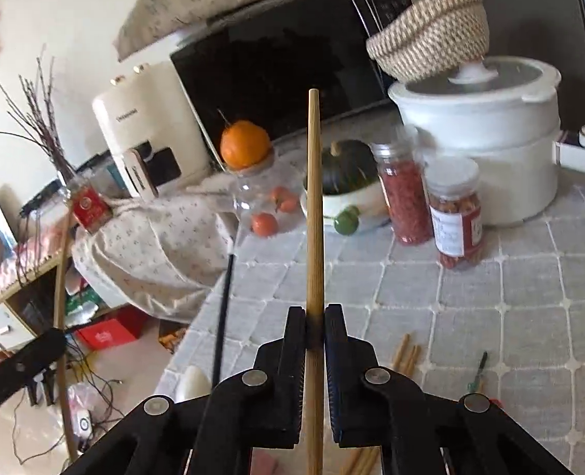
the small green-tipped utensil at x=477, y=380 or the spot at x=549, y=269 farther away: The spot at x=549, y=269.
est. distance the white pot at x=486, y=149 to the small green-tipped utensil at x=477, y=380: 9.2 in.
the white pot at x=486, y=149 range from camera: 11.2 in.
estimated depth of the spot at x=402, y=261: 15.1 in.
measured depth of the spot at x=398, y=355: 11.1 in.
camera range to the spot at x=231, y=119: 21.6 in.
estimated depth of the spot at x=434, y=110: 11.7 in.
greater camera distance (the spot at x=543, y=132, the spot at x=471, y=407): The spot at x=543, y=132.
